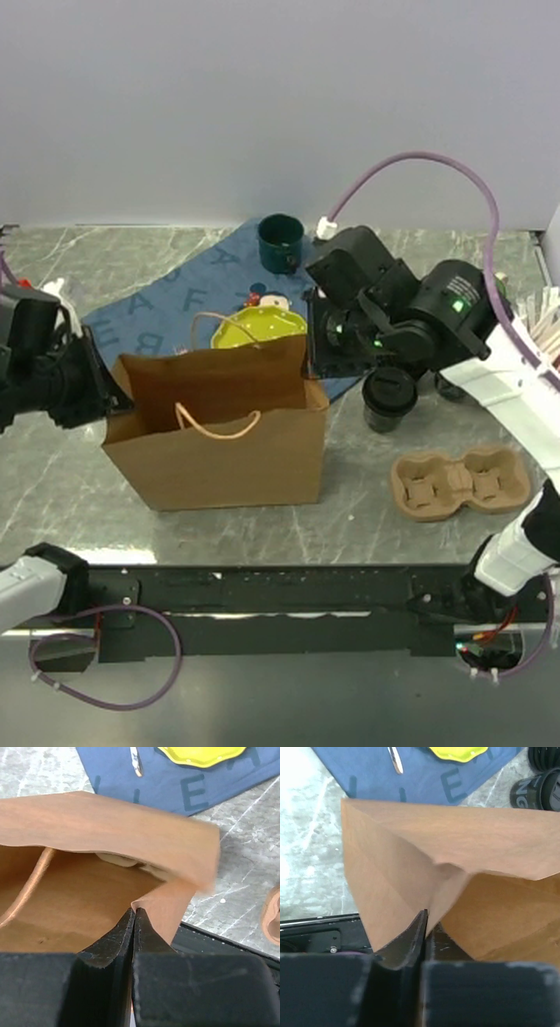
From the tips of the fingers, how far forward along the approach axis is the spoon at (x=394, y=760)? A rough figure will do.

To be level with the spoon at (x=394, y=760), the gripper must still advance 31 cm.

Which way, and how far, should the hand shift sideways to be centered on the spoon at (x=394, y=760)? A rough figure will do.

The TCP must translate sideways to align with the spoon at (x=394, y=760), by 7 cm to the left.

